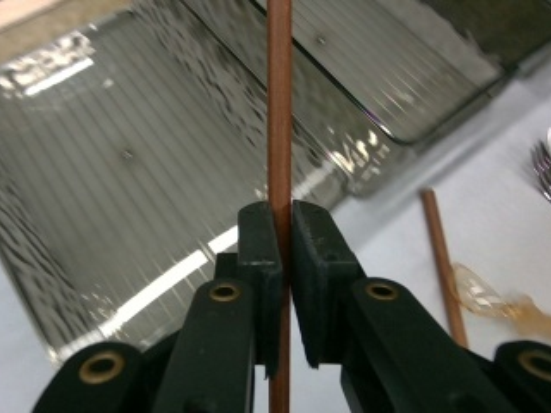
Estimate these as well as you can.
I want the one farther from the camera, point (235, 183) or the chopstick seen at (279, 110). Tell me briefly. It would be point (235, 183).
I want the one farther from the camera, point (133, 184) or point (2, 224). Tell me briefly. It would be point (133, 184).
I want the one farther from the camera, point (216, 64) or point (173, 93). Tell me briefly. It would be point (173, 93).
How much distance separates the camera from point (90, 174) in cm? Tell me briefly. The camera is 25.3 centimetres from point (90, 174).
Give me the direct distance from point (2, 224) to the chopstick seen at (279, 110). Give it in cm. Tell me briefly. Just about 16.3 centimetres.
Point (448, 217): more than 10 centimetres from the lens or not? yep
